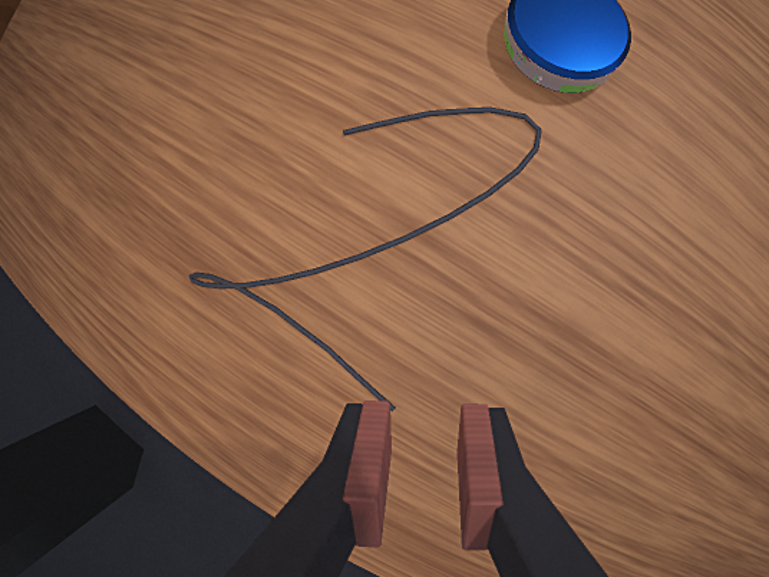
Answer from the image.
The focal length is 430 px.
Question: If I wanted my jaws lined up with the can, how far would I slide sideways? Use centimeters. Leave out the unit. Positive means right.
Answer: +9

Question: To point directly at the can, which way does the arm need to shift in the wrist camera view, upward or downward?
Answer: up

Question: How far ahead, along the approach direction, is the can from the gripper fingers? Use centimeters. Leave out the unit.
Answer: 20

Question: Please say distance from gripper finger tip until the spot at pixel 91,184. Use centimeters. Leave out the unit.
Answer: 38

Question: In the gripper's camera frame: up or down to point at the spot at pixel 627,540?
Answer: down

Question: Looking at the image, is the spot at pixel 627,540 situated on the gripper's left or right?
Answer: right

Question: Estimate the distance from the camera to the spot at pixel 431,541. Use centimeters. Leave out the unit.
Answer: 31

